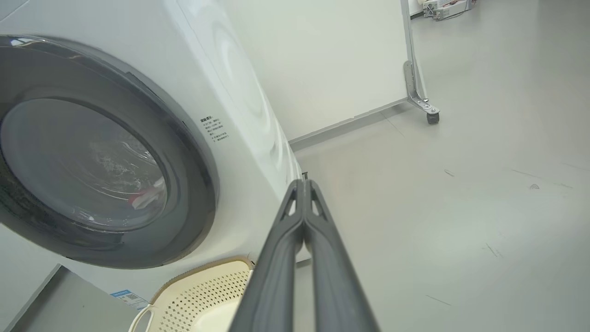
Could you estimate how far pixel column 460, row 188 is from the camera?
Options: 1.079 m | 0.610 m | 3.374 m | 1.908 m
0.610 m
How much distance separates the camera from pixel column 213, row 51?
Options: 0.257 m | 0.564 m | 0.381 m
0.381 m
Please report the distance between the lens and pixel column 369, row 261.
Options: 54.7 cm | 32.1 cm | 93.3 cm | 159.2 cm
54.7 cm
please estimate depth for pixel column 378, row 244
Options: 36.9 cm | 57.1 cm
57.1 cm
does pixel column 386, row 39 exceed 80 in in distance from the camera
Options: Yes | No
No
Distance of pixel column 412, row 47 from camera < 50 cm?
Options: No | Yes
No
